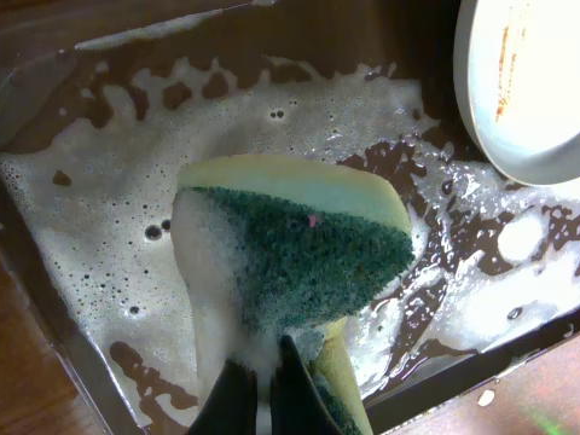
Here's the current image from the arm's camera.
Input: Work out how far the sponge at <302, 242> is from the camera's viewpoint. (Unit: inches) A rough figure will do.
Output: It's 4 inches away.
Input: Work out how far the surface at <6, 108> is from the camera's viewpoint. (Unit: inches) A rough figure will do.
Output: It's 6 inches away.
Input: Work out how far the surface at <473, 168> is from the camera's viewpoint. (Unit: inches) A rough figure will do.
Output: It's 10 inches away.
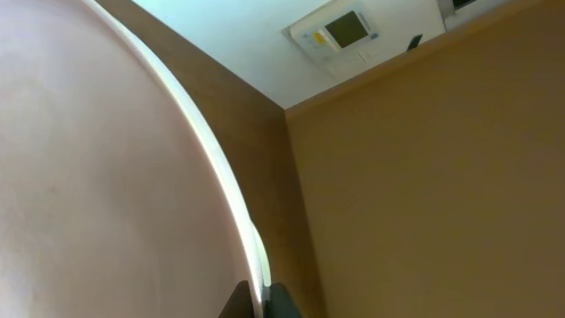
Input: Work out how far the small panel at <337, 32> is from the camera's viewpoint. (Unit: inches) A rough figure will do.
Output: It's 26 inches away.
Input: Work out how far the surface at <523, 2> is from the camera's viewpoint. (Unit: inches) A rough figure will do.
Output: It's 27 inches away.
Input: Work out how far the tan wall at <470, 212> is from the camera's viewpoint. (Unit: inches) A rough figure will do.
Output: It's 25 inches away.
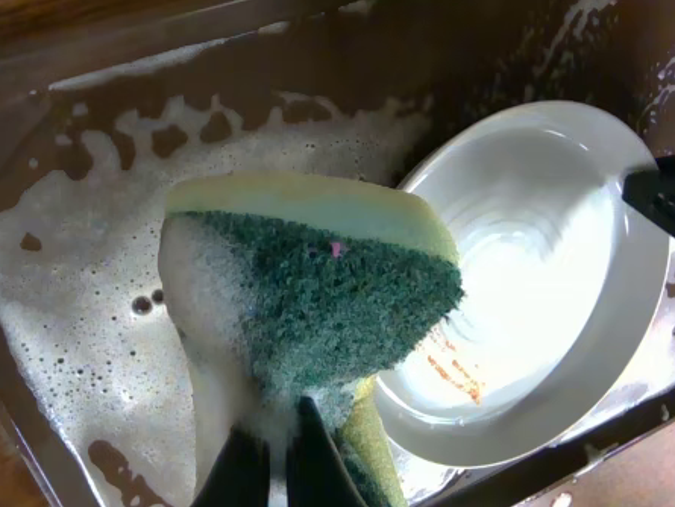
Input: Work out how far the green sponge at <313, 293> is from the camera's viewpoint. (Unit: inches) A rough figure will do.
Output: It's 3 inches away.
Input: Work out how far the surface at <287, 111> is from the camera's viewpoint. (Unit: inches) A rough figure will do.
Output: It's 8 inches away.
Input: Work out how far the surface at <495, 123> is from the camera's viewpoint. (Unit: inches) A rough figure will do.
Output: It's 9 inches away.
